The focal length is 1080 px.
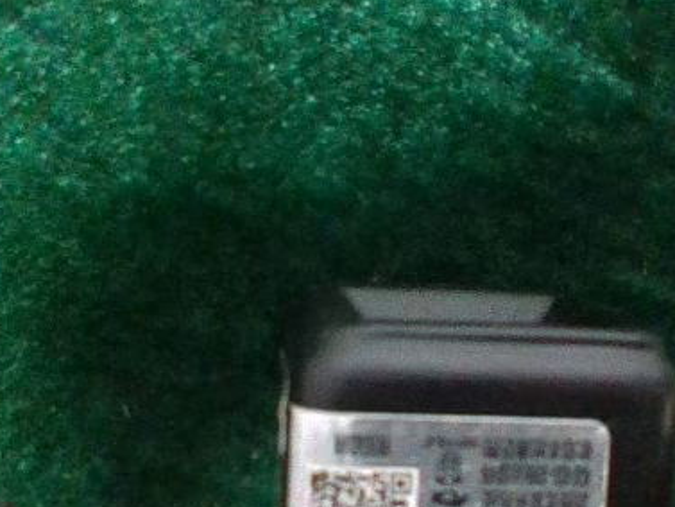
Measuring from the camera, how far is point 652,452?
4.16 inches

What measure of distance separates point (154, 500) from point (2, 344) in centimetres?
2.8

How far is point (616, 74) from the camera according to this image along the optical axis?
0.470 feet

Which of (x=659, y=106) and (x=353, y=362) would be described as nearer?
(x=353, y=362)

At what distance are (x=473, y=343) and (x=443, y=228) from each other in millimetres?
39

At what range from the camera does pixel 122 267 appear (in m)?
0.143

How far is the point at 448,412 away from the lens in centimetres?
10.5

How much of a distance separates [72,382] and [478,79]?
0.066 m

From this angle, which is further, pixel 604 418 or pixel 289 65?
pixel 289 65

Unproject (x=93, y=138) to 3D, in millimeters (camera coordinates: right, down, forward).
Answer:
(-31, -14, 141)

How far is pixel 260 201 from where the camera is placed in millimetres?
143

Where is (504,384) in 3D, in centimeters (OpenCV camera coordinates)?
(1.6, 1.3, 10.5)

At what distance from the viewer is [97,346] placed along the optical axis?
0.143m

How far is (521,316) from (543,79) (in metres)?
0.040

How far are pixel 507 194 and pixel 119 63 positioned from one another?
5.2 centimetres

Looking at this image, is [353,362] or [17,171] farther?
[17,171]

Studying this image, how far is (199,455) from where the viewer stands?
145mm

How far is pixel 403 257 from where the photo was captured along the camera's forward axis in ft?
0.473

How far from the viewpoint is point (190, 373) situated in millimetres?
144

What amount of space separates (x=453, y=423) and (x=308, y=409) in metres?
0.014

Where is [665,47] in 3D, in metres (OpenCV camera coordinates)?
(0.043, -0.027, 0.143)
